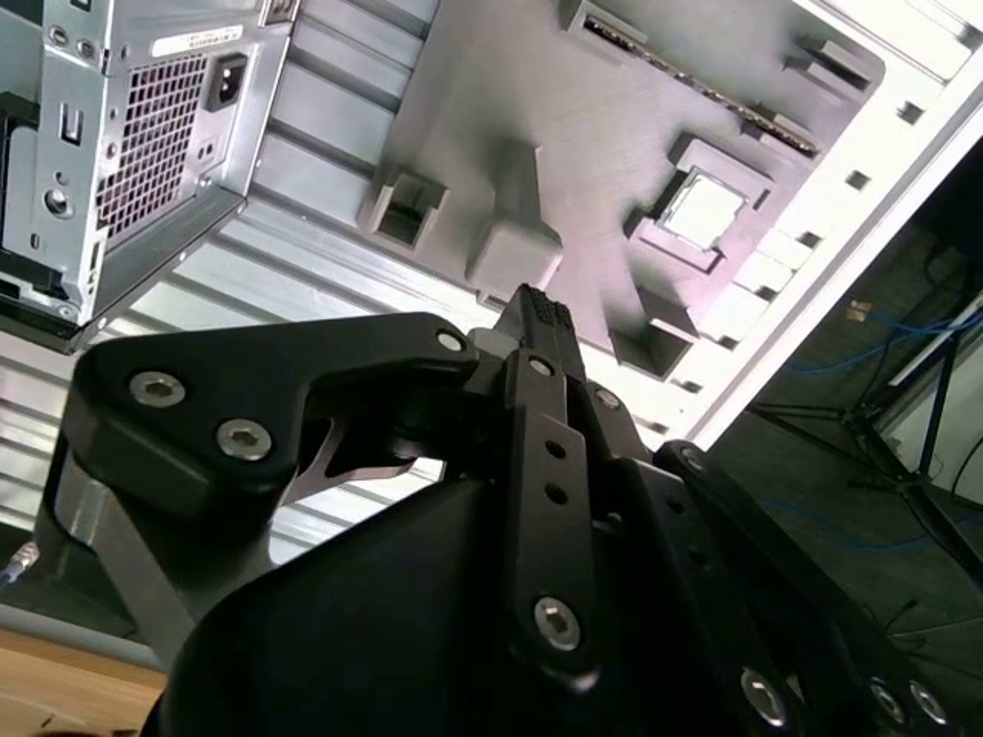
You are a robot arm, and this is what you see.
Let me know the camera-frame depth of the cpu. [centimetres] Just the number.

33.5

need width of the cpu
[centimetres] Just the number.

3.5

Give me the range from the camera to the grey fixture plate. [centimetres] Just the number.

32.0

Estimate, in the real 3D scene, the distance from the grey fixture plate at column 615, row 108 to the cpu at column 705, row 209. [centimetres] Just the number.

7.4

